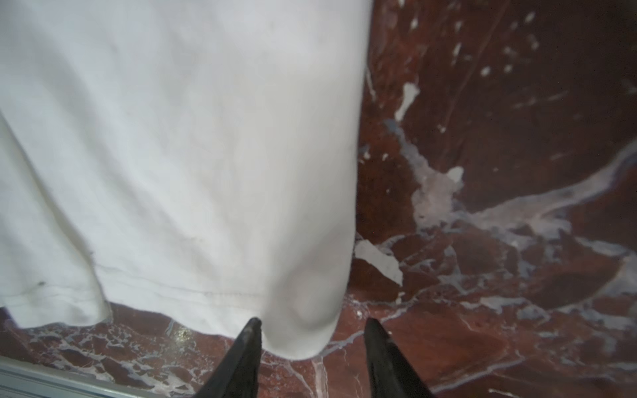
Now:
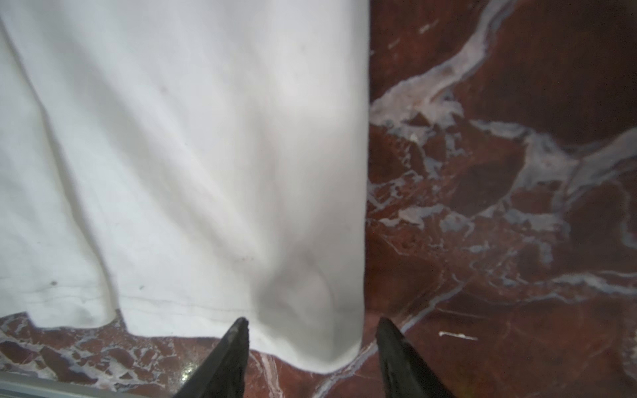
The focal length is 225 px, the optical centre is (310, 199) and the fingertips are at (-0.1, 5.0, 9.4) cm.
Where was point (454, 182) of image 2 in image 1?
[542, 282]
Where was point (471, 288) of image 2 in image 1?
[531, 362]
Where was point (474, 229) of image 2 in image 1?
[549, 320]
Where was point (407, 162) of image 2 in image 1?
[502, 262]
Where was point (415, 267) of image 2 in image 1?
[482, 341]
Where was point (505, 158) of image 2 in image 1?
[598, 270]
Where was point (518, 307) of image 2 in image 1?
[569, 381]
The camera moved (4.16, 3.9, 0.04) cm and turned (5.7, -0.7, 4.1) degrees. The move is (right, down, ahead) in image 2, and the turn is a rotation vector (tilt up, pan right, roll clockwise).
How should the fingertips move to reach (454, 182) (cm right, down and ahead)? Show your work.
Match in image 1: (542, 282)
Lens distortion: small
Corrected for the turn = (542, 282) rotated by (-5.7, 0.7, -4.1) degrees = (564, 292)
Shift in x = 564 - 454 = 110 px
Pixels from centre = 564 - 310 = 254 px
Depth = (focal length · move right - pixels from centre · move ahead) / shift = (225 · 4.16 - 254 · 0.04) / 110 = (936 - 10.16) / 110 = 925.84 / 110 = 8.4 cm
Right of the camera = (x - centre x) · depth / focal length = (454 - 310) · 8.4 / 225 = 5.4 cm
Down from the camera = (y - centre y) · depth / focal length = (182 - 199) · 8.4 / 225 = -0.6 cm
Offset = (right, down, depth) - fingertips = (5.4, -0.6, 8.4) - (-0.1, 5.0, 9.4) = (5.5, -5.6, -1.0) cm
Would closing now pinch that exact spot? no
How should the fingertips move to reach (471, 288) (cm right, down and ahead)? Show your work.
Match in image 1: (531, 362)
Lens distortion: small
Corrected for the turn = (531, 362) rotated by (-5.7, 0.7, -4.1) degrees = (568, 383)
Shift in x = 568 - 471 = 97 px
Pixels from centre = 568 - 310 = 258 px
Depth = (focal length · move right - pixels from centre · move ahead) / shift = (225 · 4.16 - 258 · 0.04) / 97 = (936 - 10.32) / 97 = 925.68 / 97 = 9.5 cm
Right of the camera ≈ 6.9 cm
Down from the camera ≈ 3.5 cm
Offset = (right, down, depth) - fingertips = (6.9, 3.5, 9.5) - (-0.1, 5.0, 9.4) = (7.0, -1.5, 0.1) cm
Would closing now pinch that exact spot? no
